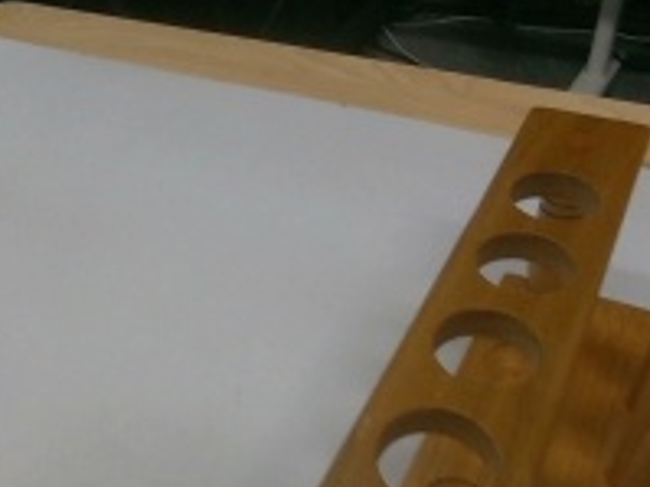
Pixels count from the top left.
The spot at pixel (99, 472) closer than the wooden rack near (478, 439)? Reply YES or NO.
NO

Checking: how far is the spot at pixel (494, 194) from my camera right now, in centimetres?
roughly 19.7 centimetres

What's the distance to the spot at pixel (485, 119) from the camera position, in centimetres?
roughly 43.1 centimetres

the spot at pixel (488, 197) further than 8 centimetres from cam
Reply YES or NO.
YES

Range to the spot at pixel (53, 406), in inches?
roughly 9.8 inches

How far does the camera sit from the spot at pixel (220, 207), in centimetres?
roughly 34.2 centimetres

